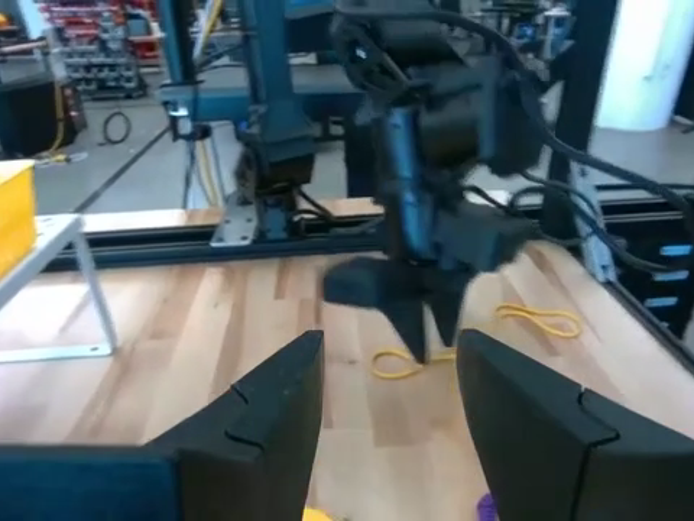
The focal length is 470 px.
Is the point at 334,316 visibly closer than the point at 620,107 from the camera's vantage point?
Yes

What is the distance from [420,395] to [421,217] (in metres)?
0.14

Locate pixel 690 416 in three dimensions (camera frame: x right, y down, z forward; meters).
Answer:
(0.258, 0.117, 0.345)

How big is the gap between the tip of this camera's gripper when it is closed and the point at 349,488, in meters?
0.24

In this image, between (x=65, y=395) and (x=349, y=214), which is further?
(x=349, y=214)

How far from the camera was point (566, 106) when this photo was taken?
52.3 cm

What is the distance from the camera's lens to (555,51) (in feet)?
1.64

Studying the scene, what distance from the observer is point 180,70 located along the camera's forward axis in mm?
901

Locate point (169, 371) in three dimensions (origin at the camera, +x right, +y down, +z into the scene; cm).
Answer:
(-15.7, 9.8, 41.3)

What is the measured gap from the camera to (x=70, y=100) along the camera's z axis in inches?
159.43

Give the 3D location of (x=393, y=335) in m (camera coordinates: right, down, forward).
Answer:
(0.045, 0.071, 0.446)

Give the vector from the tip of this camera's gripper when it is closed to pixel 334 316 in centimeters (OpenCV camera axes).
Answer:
(-2.4, 3.6, 36.7)

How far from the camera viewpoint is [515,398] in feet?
0.25

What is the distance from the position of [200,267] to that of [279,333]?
17.5 cm

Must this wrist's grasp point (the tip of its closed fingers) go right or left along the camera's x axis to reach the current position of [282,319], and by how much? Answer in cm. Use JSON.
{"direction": "left", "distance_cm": 7.6}

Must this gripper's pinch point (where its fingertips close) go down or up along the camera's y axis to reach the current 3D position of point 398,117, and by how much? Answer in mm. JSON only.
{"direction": "up", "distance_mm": 122}

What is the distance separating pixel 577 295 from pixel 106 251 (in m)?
0.55

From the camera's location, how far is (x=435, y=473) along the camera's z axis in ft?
1.03

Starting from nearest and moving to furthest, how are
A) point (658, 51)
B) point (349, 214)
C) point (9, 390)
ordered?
point (9, 390), point (349, 214), point (658, 51)

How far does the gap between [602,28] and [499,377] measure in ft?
1.74

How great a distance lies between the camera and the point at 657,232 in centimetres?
60.6

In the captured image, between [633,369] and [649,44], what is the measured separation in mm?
4055

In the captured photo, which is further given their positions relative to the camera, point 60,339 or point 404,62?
point 60,339

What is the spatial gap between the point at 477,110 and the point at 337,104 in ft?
1.96

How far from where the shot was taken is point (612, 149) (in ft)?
11.30

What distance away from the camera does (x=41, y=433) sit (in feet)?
1.17

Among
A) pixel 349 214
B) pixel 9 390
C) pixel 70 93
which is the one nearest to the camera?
pixel 9 390
